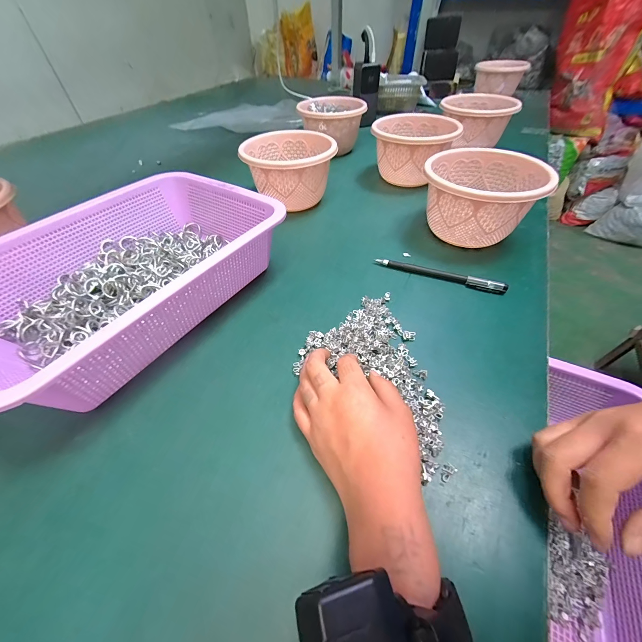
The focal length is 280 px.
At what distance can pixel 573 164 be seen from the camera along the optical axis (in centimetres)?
160.5

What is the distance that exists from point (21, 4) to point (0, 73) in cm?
26.5

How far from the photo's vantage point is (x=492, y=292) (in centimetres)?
32.4

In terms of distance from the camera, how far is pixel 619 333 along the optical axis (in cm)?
112.3

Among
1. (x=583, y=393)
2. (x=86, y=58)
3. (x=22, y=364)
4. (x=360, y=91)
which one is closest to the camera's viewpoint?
(x=22, y=364)

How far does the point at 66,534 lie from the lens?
0.188m

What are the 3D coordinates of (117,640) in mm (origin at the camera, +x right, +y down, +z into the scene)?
(-112, 176, 154)

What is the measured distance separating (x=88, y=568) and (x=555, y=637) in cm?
35.9

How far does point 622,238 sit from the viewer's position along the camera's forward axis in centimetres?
160.9

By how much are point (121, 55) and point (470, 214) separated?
1.903 metres

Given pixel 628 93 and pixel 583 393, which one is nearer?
pixel 583 393

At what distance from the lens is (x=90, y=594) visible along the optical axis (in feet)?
0.546

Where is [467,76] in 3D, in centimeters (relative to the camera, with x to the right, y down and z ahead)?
(105.6, -175.9, 200.4)

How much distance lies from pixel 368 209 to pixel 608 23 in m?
2.482

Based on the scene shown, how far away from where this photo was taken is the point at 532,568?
0.560ft

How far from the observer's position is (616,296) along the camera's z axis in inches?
50.95

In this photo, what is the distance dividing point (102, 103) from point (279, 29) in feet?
3.685

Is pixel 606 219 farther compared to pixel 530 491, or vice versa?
pixel 606 219

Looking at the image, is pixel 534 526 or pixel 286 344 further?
pixel 286 344

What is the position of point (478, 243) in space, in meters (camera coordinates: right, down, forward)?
(0.209, -0.103, 0.370)

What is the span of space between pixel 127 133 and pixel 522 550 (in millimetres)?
1095

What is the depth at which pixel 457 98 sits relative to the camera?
60.1 cm

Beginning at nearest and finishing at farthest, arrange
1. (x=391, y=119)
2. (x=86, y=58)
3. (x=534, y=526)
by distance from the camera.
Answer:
1. (x=534, y=526)
2. (x=391, y=119)
3. (x=86, y=58)
